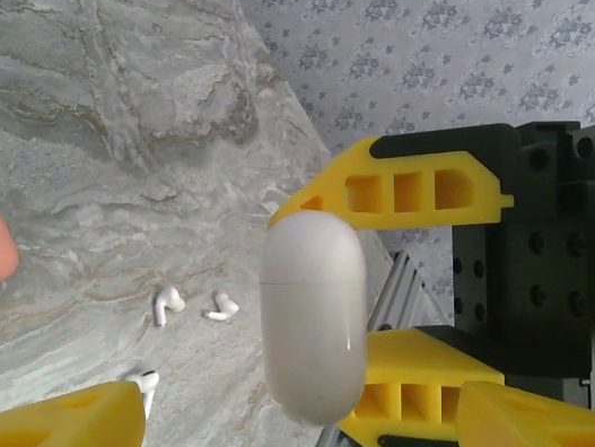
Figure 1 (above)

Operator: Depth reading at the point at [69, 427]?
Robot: around 6.6 centimeters
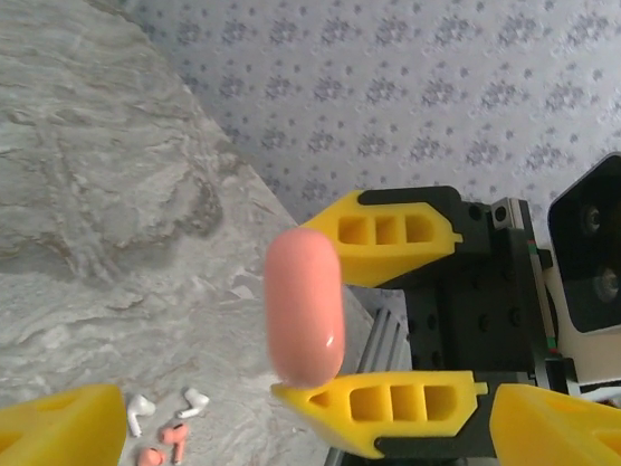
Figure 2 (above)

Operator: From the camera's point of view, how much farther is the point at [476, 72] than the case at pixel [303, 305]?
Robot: around 53.1 centimeters
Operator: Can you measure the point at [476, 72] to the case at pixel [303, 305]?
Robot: around 63.8 centimeters
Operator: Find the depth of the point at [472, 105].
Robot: around 66.8 centimeters
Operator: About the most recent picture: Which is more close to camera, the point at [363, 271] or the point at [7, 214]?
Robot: the point at [363, 271]
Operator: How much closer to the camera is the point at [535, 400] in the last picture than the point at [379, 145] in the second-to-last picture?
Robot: 4.6 centimeters
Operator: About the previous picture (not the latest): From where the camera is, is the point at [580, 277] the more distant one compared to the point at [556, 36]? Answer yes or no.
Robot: no
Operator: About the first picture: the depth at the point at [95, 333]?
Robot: around 28.9 centimeters
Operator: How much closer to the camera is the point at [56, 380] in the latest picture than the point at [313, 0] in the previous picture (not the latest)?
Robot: 39.1 centimeters
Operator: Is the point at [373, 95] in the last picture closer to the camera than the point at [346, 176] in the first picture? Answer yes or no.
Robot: no
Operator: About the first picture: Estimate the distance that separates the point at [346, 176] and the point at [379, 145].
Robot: around 1.3 centimeters
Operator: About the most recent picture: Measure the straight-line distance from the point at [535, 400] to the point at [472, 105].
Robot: around 65.7 centimeters
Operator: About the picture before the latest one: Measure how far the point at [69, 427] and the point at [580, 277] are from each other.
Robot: around 11.6 centimeters
